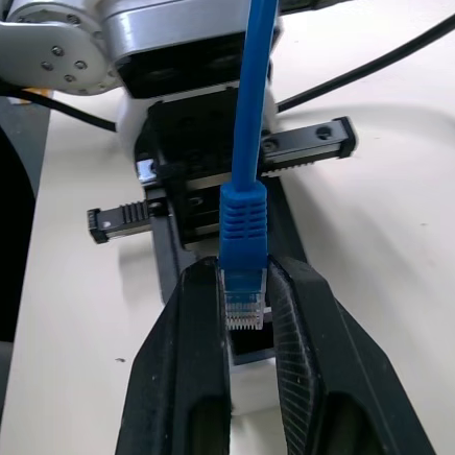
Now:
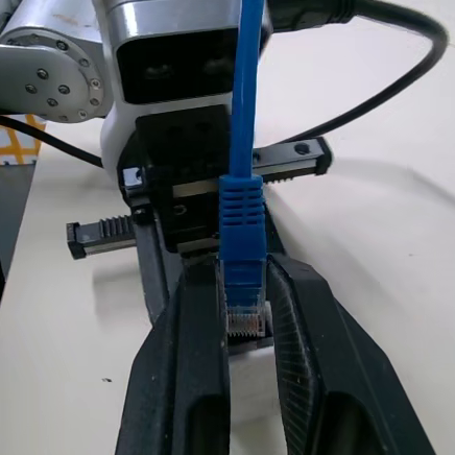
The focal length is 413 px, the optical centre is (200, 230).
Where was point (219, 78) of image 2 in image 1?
[230, 71]
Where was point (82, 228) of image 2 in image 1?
[103, 213]
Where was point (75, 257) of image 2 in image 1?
[97, 242]
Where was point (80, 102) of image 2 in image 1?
[98, 76]
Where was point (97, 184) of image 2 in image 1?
[119, 150]
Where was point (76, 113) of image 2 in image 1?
[95, 85]
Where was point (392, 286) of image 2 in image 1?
[418, 258]
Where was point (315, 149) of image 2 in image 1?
[339, 133]
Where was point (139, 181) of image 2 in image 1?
[153, 174]
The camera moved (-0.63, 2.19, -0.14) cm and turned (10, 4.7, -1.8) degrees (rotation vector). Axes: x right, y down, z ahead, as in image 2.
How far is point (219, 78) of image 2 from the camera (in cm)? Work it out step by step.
Same point in image 1: (230, 71)
Lens distortion: small
Without the rotation = (230, 71) rotated by (-10, -4.7, 1.8) degrees = (199, 150)
Disparity in y = 150 − 78 = 72 px
Pixels from centre = 150 − 230 = -80 px
Depth = (focal length × move down − pixels from centre × move ahead) ÷ disparity = (413 × 2.19 − (-80) × (-0.14)) ÷ 72 = (904.47 − 11.2) ÷ 72 = 893.27 ÷ 72 = 12.4 cm
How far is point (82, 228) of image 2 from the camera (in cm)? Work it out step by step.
Same point in image 1: (103, 213)
Lens distortion: small
Without the rotation = (103, 213) rotated by (-10, -4.7, 1.8) degrees = (65, 282)
Disparity in y = 282 − 228 = 54 px
Pixels from centre = 282 − 230 = 52 px
Depth = (focal length × move down − pixels from centre × move ahead) ÷ disparity = (413 × 2.19 − 52 × (-0.14)) ÷ 54 = (904.47 − (-7.28)) ÷ 54 = 911.75 ÷ 54 = 16.9 cm
